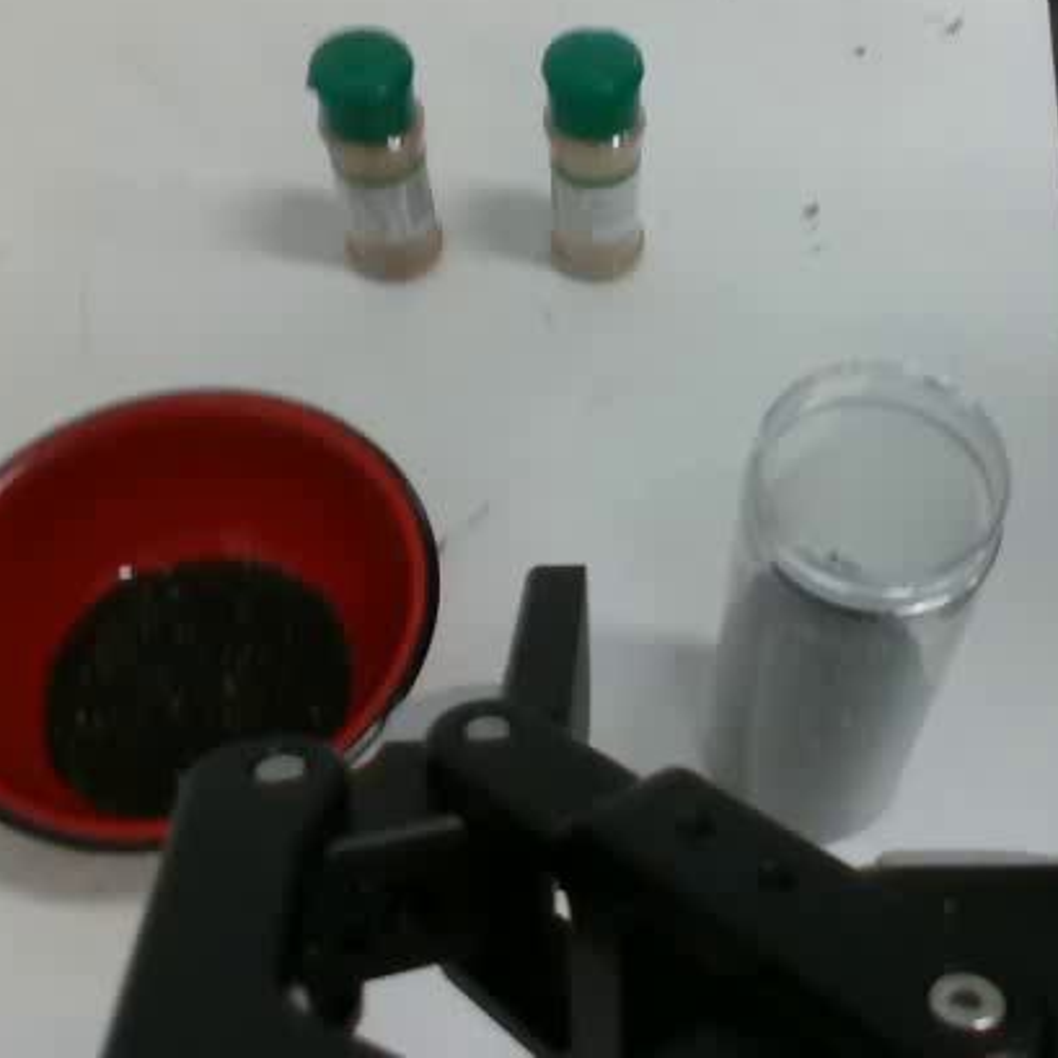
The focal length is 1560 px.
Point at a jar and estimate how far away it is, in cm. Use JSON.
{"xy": [360, 73], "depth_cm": 53.7}
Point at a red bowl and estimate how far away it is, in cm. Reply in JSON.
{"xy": [213, 474], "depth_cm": 52.6}
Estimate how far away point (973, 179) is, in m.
0.656
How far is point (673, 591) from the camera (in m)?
0.545
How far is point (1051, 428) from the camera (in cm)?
58.8
